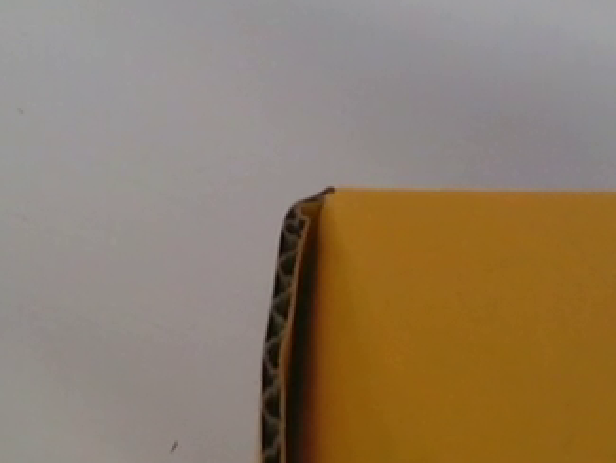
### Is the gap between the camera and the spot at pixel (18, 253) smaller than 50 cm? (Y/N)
Y

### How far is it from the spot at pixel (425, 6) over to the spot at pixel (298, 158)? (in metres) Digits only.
0.102

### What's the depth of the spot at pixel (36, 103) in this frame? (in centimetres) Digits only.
24.9

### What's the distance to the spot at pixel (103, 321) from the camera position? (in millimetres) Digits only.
227

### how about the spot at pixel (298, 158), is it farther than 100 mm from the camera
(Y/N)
Y

